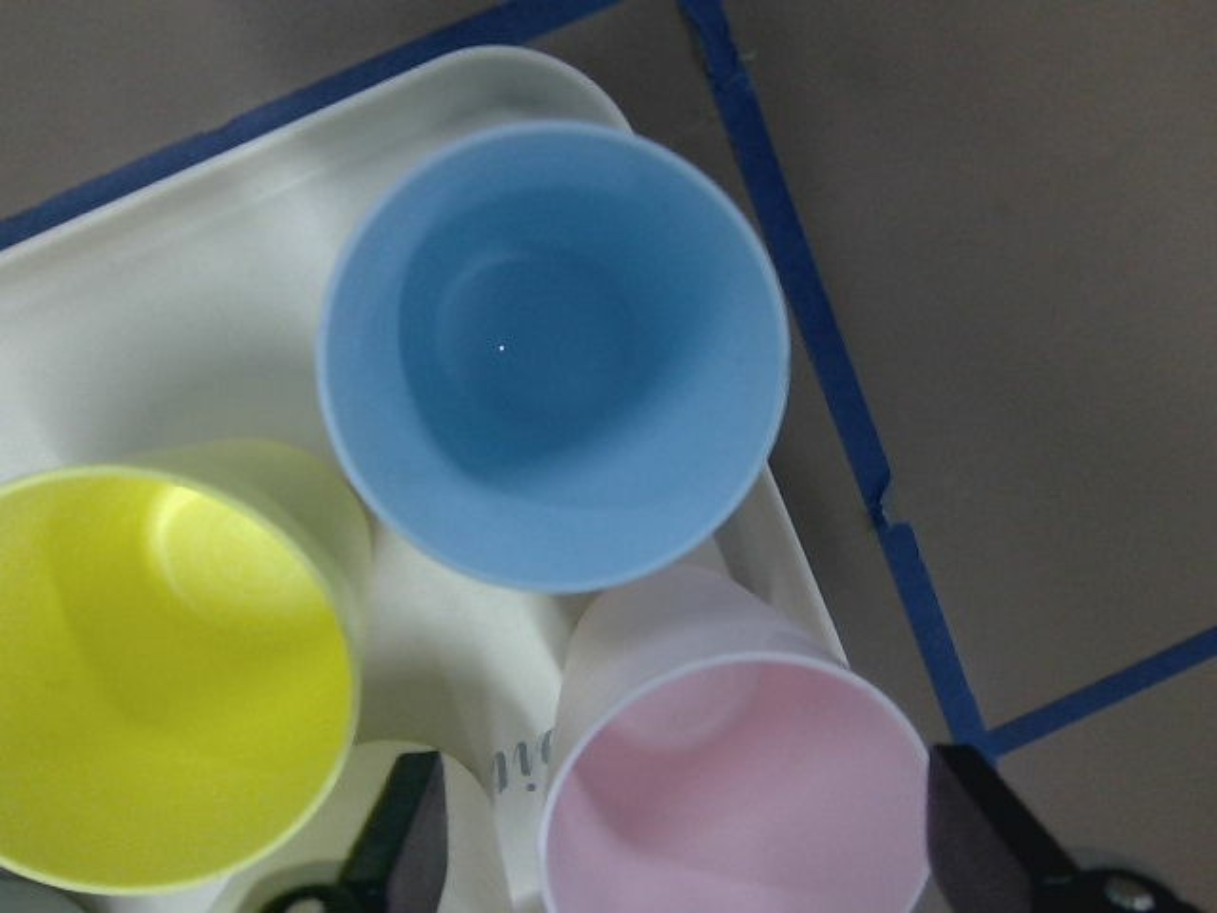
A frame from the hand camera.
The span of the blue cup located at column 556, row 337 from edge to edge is 7.4 cm.
